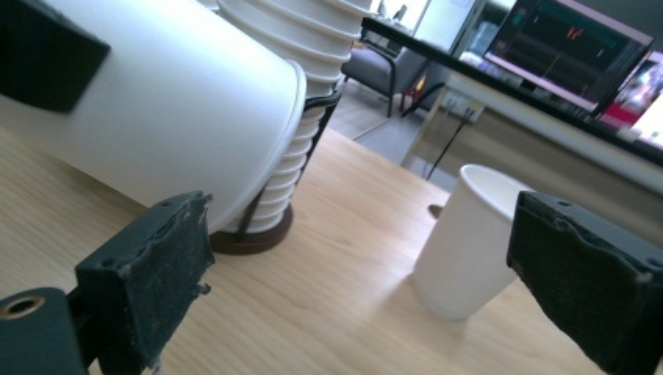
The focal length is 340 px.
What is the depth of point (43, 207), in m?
0.22
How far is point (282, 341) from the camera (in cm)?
20.8
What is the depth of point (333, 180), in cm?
40.9
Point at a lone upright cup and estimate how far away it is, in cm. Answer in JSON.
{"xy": [469, 241], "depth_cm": 24.5}
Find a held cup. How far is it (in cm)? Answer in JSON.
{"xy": [171, 100], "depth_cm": 10.4}
